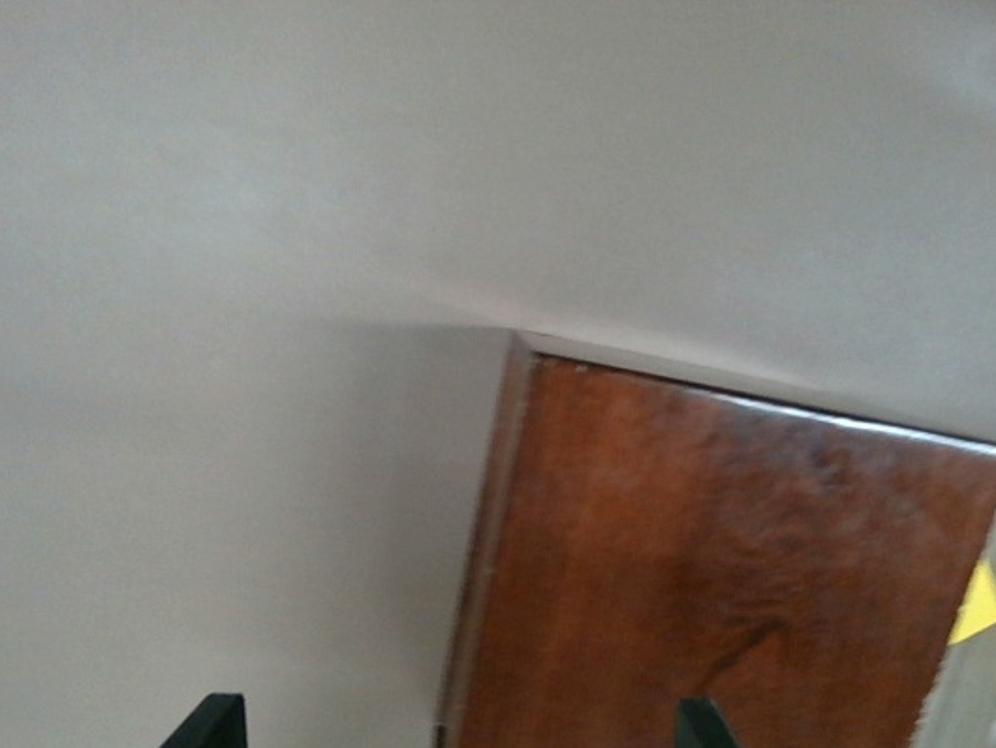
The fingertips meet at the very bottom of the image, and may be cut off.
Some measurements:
How much space is there between your fingertips and the yellow block?

40.2 cm

